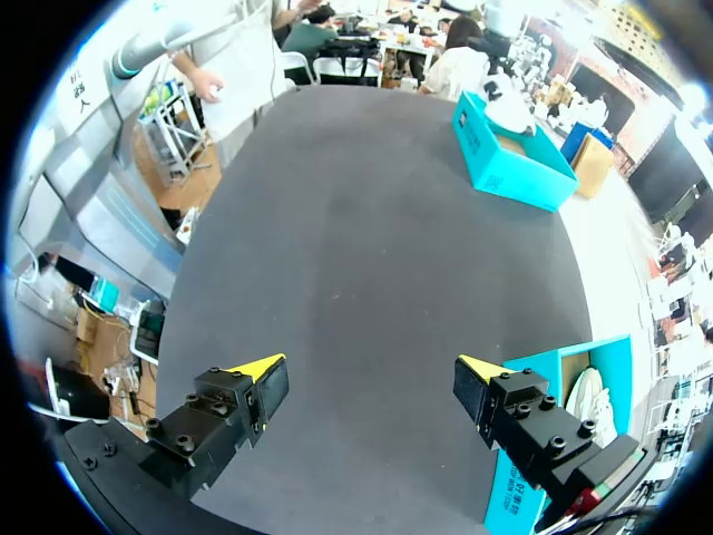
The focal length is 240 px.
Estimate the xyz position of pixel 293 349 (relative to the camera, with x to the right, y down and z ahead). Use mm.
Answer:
(-123, 117, 339)

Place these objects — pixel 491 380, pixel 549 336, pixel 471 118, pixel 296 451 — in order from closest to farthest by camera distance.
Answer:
pixel 491 380 < pixel 296 451 < pixel 549 336 < pixel 471 118

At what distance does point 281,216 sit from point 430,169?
0.37m

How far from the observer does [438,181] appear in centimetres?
51.9

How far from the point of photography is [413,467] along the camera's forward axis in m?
0.27

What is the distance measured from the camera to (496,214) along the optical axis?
0.50 meters

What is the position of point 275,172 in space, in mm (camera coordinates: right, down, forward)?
(-231, -243, 490)

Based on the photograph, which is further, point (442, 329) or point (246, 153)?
point (246, 153)

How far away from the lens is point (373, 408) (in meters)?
0.31

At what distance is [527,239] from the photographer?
477mm

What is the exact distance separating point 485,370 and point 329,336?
0.30m

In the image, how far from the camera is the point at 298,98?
2.208ft

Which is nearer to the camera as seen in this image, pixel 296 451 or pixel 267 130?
pixel 296 451

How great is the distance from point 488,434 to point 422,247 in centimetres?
38.7

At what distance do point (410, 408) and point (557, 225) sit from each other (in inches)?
24.76

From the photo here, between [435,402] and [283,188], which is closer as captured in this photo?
[435,402]

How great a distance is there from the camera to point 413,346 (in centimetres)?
35.8

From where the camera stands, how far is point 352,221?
445 mm

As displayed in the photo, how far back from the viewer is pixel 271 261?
1.298 ft

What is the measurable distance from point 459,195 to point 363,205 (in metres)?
0.23

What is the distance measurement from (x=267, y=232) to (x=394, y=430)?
0.42 meters

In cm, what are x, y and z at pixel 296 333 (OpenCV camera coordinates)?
(-11.9, 9.4, 34.9)

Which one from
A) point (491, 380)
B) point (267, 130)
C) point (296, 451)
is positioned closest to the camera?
point (491, 380)
